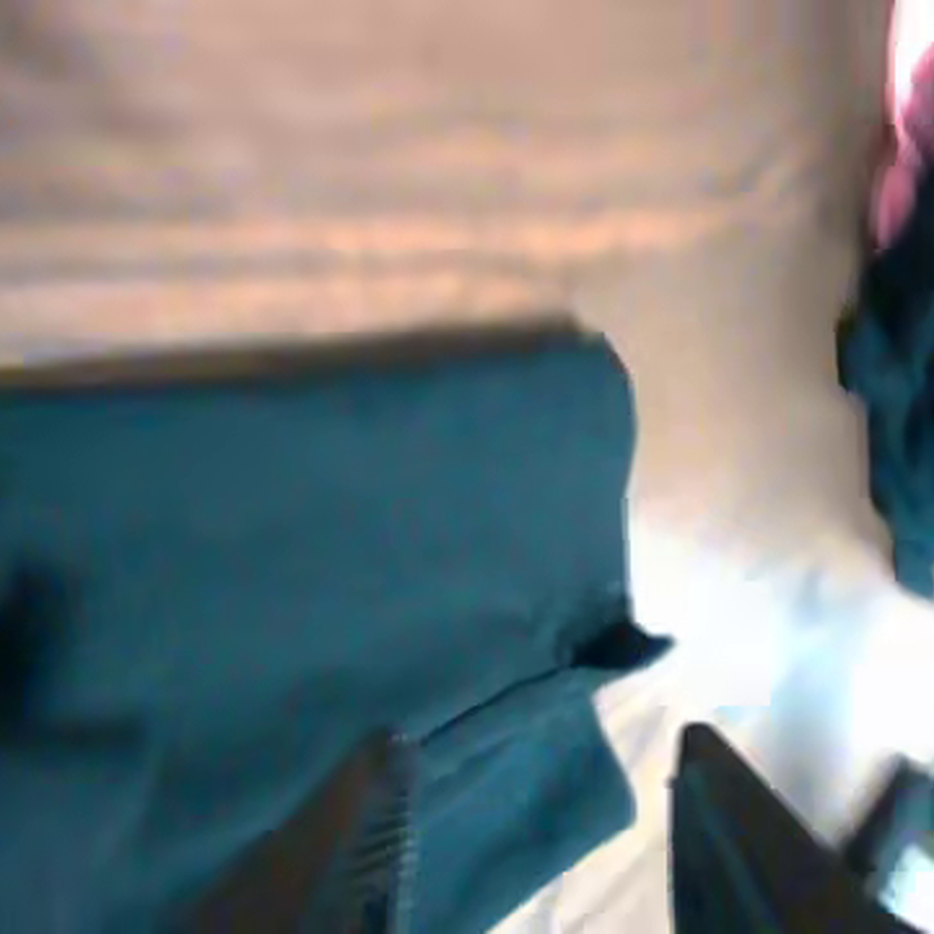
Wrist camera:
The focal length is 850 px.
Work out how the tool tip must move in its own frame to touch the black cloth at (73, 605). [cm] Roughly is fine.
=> 9 left, 3 down, 7 forward
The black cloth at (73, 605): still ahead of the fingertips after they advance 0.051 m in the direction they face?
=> yes
